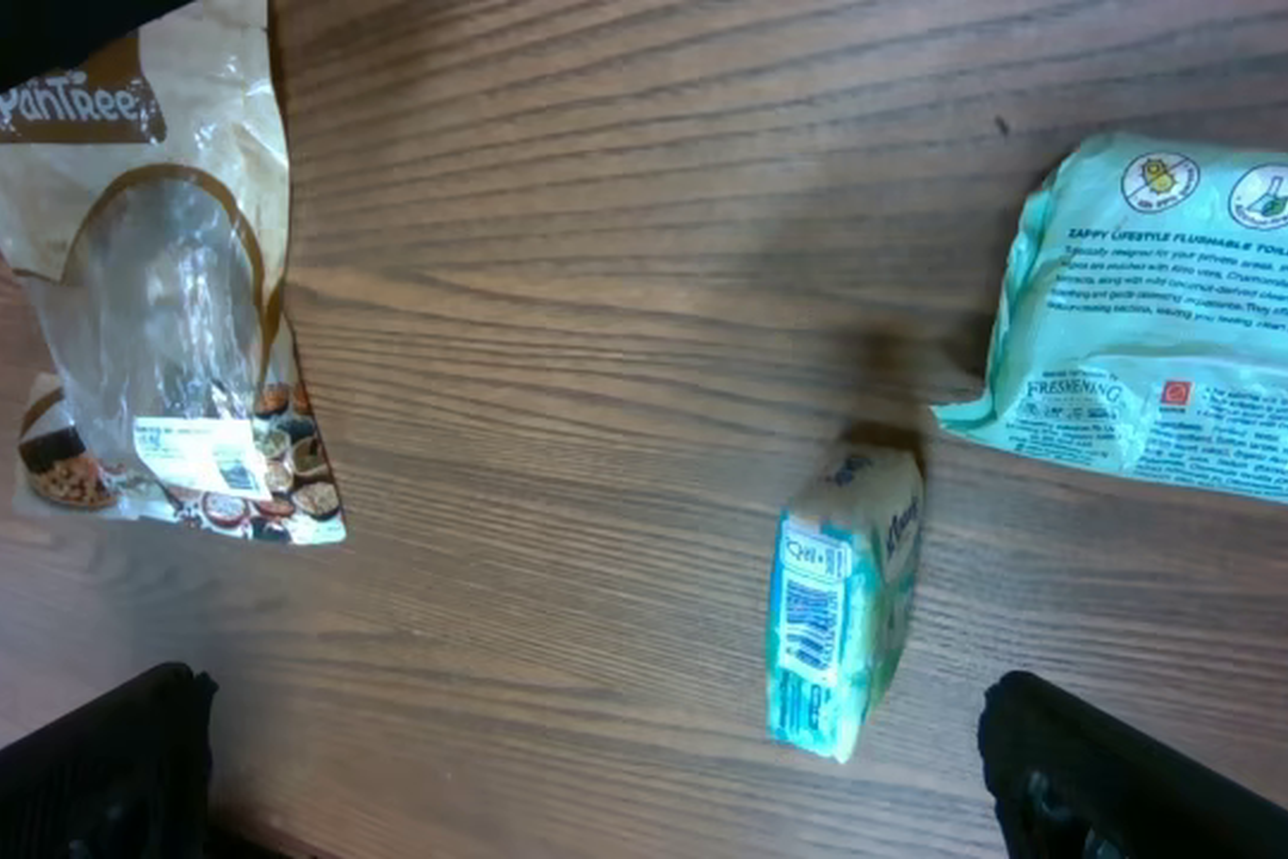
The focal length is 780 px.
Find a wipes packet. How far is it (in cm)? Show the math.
Pixel: (1186, 359)
Edge pixels: (1157, 481), (1193, 144)
Apparent size = sqrt((1193 - 1157)^2 + (481 - 144)^2) = 339 px
Actual size ≈ 7.3 cm
Distance from the camera = focal length * actual size / apparent size = 780 * 7.3 / 339 = 16.8 cm
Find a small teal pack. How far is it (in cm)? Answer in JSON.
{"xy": [847, 533], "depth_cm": 18.1}
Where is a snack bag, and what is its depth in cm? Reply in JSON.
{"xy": [122, 153], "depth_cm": 27.8}
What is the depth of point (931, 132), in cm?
19.0
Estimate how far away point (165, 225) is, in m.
0.29
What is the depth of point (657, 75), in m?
0.21
